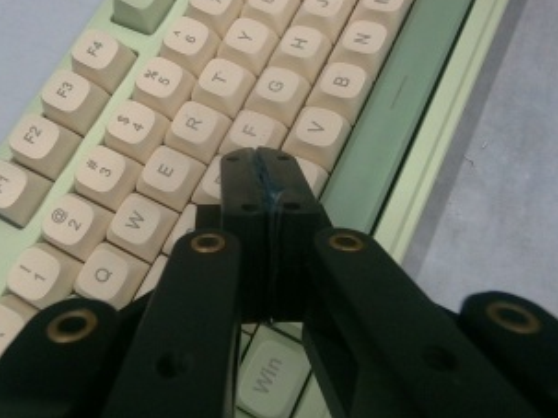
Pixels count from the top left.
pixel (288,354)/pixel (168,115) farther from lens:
pixel (168,115)
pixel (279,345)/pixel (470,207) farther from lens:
pixel (470,207)
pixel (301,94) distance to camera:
13.6 cm
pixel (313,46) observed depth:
13.9 cm
